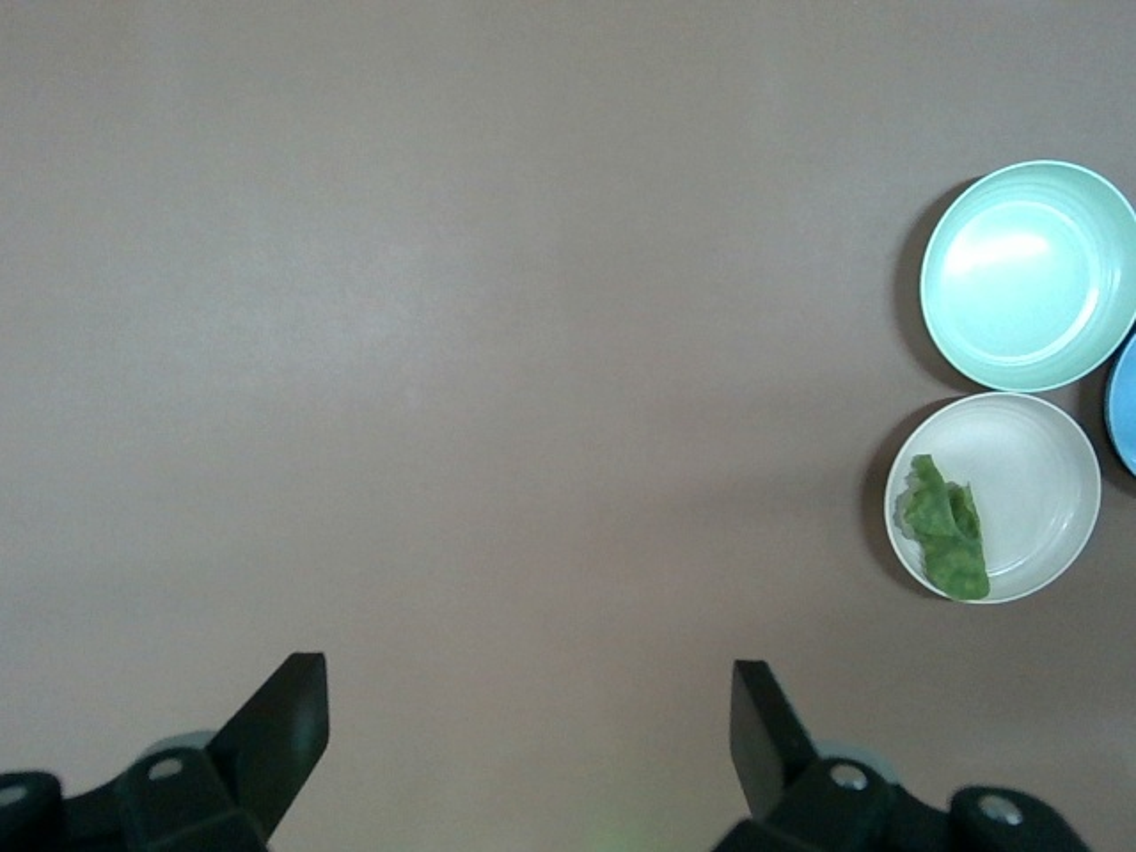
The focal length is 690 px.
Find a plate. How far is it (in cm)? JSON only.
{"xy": [1026, 288], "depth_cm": 61.4}
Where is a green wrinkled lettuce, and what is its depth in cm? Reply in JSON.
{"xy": [936, 510], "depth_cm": 61.5}
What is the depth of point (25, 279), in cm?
61.1
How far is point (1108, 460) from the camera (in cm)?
64.4
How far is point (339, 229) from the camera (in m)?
0.608
